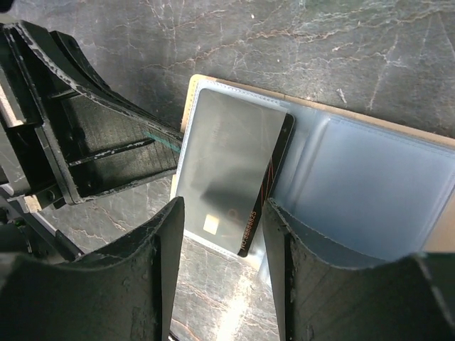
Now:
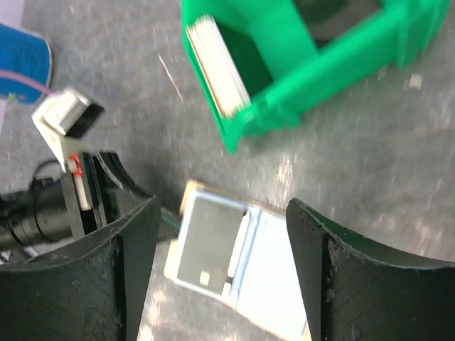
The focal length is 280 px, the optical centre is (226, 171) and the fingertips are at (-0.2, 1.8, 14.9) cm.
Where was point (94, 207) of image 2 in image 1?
[33, 125]
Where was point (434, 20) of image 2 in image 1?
out of view
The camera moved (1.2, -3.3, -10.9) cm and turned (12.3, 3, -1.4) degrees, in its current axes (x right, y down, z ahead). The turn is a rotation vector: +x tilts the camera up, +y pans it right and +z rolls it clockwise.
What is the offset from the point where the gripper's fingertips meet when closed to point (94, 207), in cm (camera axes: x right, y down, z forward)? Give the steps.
Match in image 1: (33, 125)
Lens distortion: small
Corrected for the turn = (33, 125) rotated by (-12.3, -3, 1.4) degrees = (14, 180)
Disparity in x = 14 - 94 = -80 px
Pixels from centre = 14 - 226 = -212 px
Depth = (focal length * move right - pixels from centre * move ahead) / disparity = (280 * 1.2 - (-212) * (-10.9)) / (-80) = (336 - 2310.8) / (-80) = -1974.8 / (-80) = 24.7 cm
Right of the camera = (x - centre x) * depth / focal length = (94 - 226) * 24.7 / 280 = -11.6 cm
Down from the camera = (y - centre y) * depth / focal length = (207 - 171) * 24.7 / 280 = 3.2 cm
From the fingertips = (right, down, depth) - fingertips = (-11.6, 3.2, 24.7) - (-0.2, 1.8, 14.9) = (-11.4, 1.4, 9.8) cm
Would the fingertips close on that exact spot? no
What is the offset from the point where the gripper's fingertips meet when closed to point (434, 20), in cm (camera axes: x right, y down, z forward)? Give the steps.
Match in image 1: out of view, so can't triangulate
Depth: about 14.8 cm
Right of the camera: about 11.2 cm
Down from the camera: about -8.1 cm
From the fingertips = (right, down, depth) - fingertips = (11.2, -8.1, 14.8) - (-0.2, 1.8, 14.9) = (11.4, -9.9, -0.1) cm
Would the fingertips close on that exact spot? no
